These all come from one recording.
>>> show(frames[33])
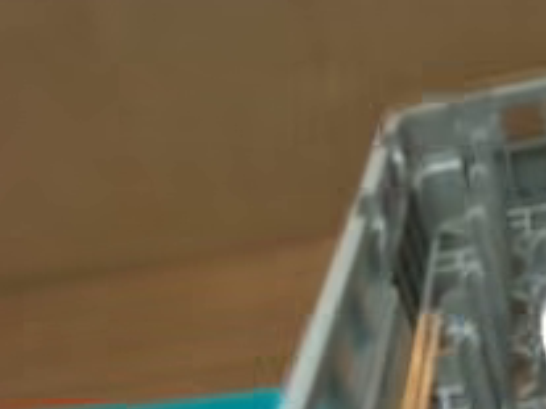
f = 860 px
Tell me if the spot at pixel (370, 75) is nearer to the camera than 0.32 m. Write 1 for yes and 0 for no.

0

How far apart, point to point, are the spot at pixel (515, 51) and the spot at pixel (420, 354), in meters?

0.244

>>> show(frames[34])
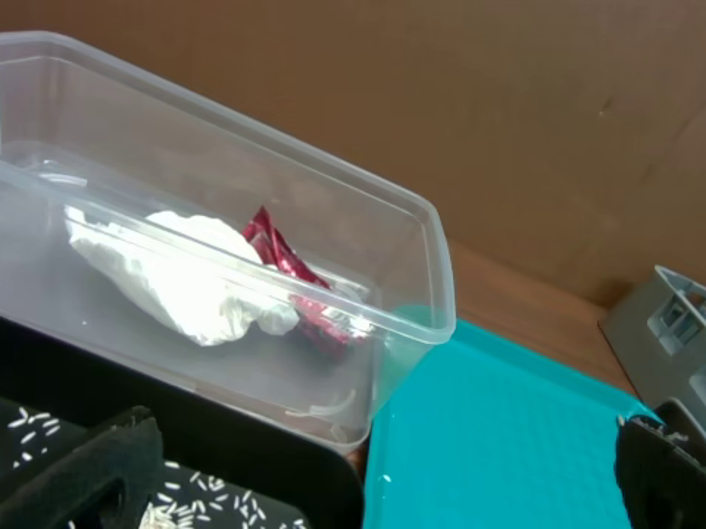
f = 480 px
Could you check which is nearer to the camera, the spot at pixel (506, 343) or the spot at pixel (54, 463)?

spot at pixel (54, 463)

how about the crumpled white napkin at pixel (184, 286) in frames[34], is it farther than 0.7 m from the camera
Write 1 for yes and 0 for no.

0

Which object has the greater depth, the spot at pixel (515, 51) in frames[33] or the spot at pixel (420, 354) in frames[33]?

spot at pixel (515, 51) in frames[33]

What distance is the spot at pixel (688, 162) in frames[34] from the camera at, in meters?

0.543

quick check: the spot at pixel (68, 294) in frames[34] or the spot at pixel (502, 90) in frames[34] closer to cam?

spot at pixel (68, 294) in frames[34]

